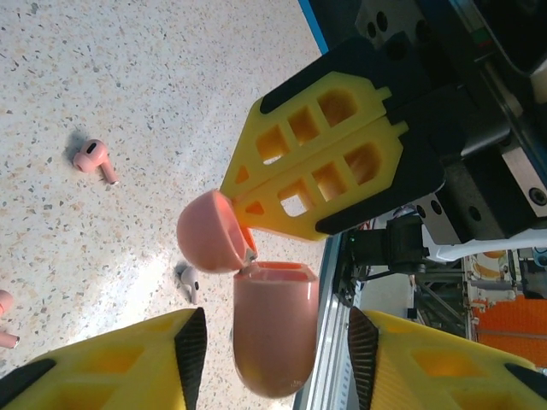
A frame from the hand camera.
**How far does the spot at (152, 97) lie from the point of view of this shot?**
approximately 27 centimetres

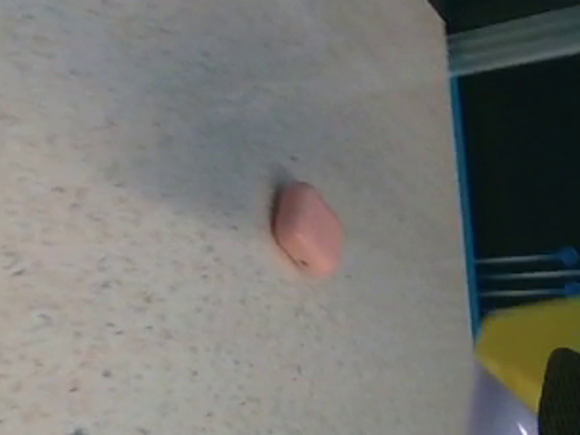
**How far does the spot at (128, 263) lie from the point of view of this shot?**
approximately 32 centimetres

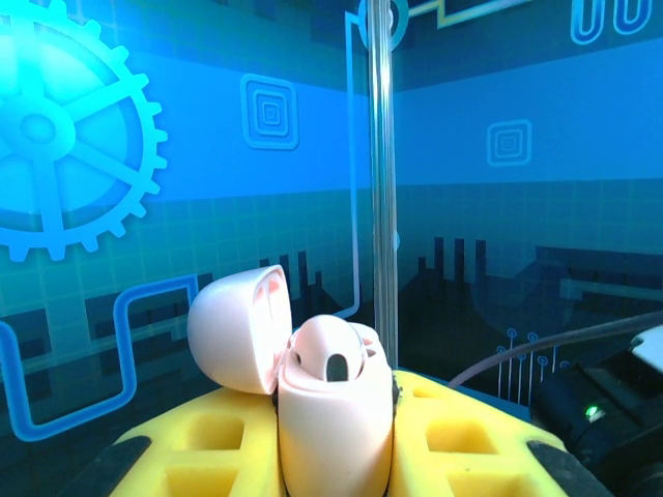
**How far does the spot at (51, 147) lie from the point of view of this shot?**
approximately 45 centimetres

